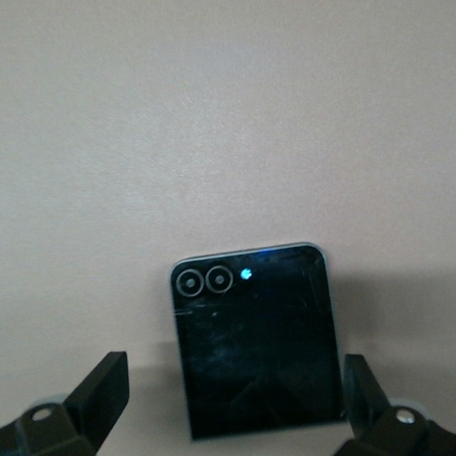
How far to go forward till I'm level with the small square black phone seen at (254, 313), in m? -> 0.010 m
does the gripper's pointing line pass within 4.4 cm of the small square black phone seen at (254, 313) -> yes
